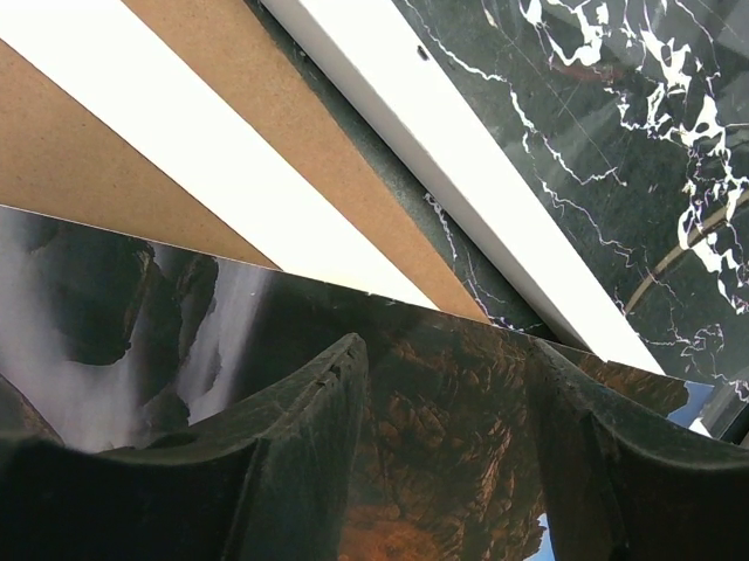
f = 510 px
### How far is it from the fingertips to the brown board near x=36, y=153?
roughly 0.113 metres

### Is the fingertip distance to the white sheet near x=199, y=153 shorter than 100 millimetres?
yep

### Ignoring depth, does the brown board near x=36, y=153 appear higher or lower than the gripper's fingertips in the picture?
higher

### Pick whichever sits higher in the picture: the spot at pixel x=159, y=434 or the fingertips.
the fingertips

